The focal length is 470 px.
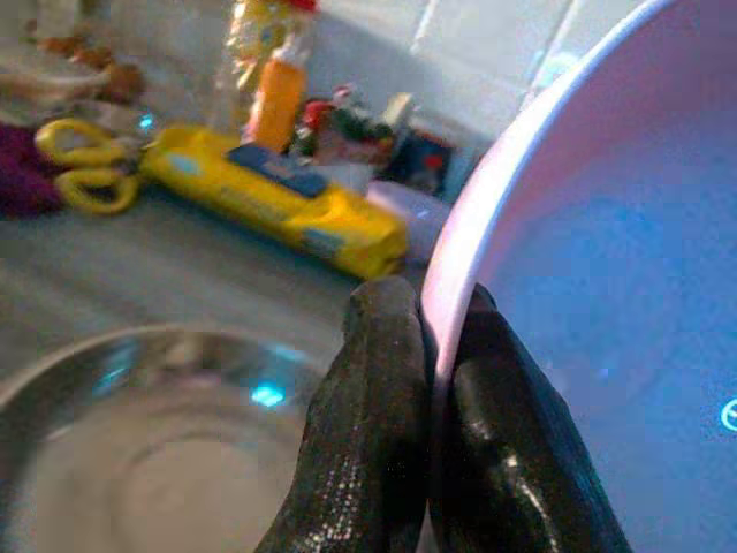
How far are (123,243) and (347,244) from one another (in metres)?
0.165

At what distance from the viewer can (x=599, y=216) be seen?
119 mm

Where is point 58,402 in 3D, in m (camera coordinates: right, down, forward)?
(-0.117, 0.050, 0.173)

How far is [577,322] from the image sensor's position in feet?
0.406

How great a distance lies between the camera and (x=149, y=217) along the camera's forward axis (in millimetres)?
383

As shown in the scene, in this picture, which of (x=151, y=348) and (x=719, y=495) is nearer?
(x=719, y=495)

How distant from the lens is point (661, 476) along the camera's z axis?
13.7 cm

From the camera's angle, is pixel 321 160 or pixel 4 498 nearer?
pixel 4 498

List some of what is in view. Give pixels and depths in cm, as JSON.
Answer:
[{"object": "orange bottle", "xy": [276, 104], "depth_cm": 53.3}]

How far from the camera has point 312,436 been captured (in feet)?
0.203

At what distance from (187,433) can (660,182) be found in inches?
7.56

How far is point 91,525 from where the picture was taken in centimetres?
15.0

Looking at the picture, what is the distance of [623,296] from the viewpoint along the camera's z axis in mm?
127

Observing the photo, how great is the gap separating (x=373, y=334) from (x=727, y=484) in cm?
14.0

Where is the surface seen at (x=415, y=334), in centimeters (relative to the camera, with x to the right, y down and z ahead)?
(0.7, 1.0, 6.9)

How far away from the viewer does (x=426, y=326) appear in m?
0.074

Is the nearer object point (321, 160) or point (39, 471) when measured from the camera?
point (39, 471)

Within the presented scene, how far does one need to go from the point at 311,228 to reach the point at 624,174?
288mm
